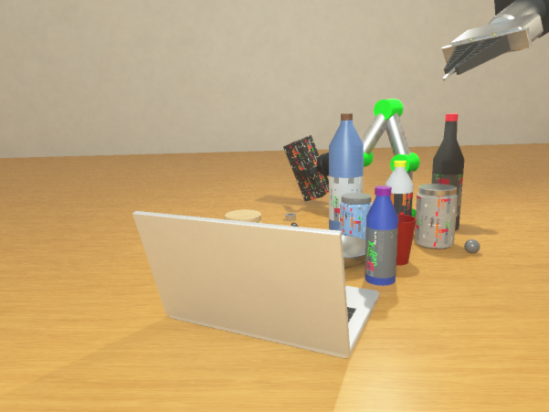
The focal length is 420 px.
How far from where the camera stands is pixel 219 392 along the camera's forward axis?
0.497 metres

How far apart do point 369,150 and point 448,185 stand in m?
0.260

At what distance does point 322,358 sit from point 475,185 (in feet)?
4.543

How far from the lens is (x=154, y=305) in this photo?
2.386ft

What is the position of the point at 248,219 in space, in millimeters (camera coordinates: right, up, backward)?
(-55, -30, -878)

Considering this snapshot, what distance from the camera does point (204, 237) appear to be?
0.559 m

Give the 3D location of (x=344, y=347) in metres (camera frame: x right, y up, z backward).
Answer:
(0.092, -0.187, -0.547)

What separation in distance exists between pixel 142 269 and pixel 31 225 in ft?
2.036

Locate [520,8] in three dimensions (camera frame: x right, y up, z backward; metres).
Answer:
(0.334, 0.268, -0.576)

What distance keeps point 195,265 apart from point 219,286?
4.5 cm

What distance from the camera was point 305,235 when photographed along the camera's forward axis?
1.599 feet

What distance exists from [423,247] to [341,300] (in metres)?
0.542

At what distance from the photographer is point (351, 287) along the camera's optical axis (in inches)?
29.58

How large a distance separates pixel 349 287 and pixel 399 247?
0.588 ft

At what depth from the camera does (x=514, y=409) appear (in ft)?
1.503

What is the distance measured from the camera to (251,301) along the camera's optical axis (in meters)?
0.579

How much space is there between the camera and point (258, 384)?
0.511 m

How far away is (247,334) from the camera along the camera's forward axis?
61.7cm
